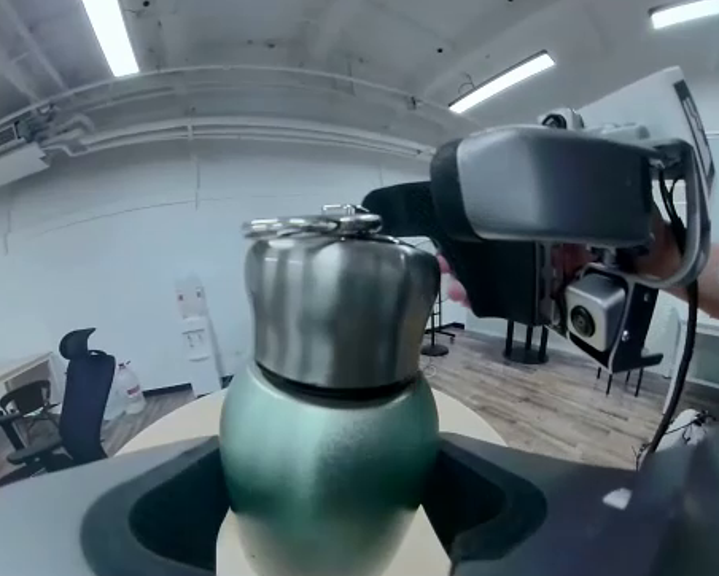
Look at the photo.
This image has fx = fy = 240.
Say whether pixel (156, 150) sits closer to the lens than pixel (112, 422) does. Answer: No.
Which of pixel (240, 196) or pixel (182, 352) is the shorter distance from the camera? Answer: Pixel (182, 352).
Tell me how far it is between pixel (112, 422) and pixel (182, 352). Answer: It's about 3.4 ft.
